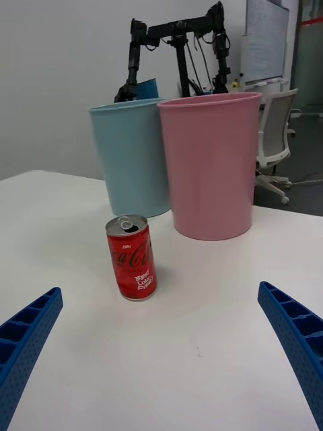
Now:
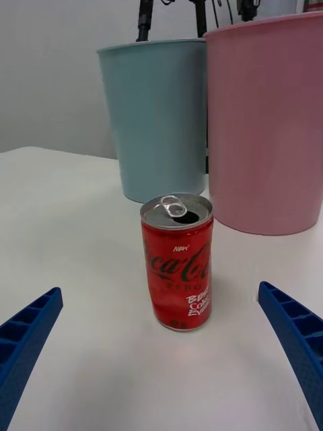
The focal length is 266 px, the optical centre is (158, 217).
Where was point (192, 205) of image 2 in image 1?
[136, 221]
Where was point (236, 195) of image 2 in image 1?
[185, 211]
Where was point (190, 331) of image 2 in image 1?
[141, 300]
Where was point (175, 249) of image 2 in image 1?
[123, 247]
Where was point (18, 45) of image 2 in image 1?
[27, 78]
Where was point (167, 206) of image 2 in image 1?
[121, 223]
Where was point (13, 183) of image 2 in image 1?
[25, 202]
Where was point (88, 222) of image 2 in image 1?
[82, 233]
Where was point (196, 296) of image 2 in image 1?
[140, 276]
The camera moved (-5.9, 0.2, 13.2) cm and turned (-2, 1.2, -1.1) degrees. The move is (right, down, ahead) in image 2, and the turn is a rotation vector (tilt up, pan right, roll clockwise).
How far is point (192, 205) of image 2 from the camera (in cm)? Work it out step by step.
In image 1: (136, 221)
Lens distortion: small
With the camera's turn undone = (136, 221) rotated by (2, -1.2, 1.1) degrees = (130, 211)
Disparity in x = 130 − 192 = -62 px
Pixels from centre = 130 − 158 = -28 px
Depth = (focal length × move right − pixels from centre × move ahead) / disparity = (266 × (-5.9) − (-28) × 13.2) / (-62) = (-1569.4 − (-369.6)) / (-62) = -1199.8 / (-62) = 19.4 cm
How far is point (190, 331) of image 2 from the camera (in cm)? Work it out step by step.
In image 1: (141, 300)
Lens distortion: small
With the camera's turn undone = (141, 300) rotated by (2, -1.2, 1.1) degrees = (134, 290)
Disparity in x = 134 − 190 = -56 px
Pixels from centre = 134 − 158 = -24 px
Depth = (focal length × move right − pixels from centre × move ahead) / disparity = (266 × (-5.9) − (-24) × 13.2) / (-56) = (-1569.4 − (-316.8)) / (-56) = -1252.6 / (-56) = 22.4 cm
